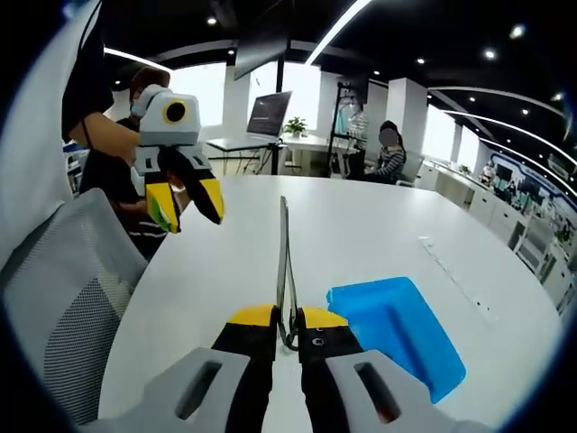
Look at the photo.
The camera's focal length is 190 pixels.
Depth reading at the point at column 315, row 100? A rough figure will do.
3.73 meters

I'm wondering how far the point at column 232, row 248 is from the point at column 190, row 137. A rough figure will do.
0.20 meters

What distance is the point at column 190, row 137 from the camera at? A rough figure will do.
0.19 meters

The point at column 183, row 277: less than 0.4 meters from camera?
yep

The point at column 249, row 312 is how far from the camera? A rough figure will do.
0.09 meters

Tell me the distance from the camera to the point at column 392, row 86. A rough figure will do.
3.11 meters

